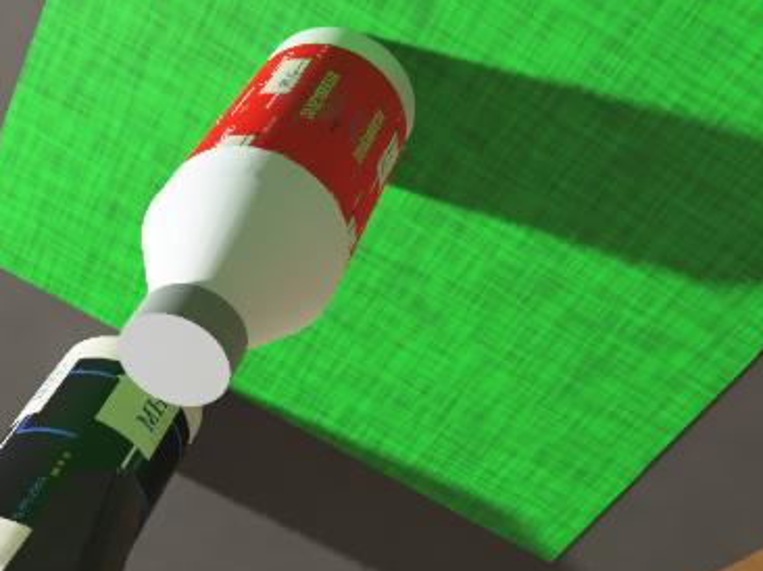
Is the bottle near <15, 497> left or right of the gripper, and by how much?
Left: 17.2 cm
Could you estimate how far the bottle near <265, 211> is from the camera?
29.7 cm
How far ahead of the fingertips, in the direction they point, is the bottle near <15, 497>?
16.0 cm
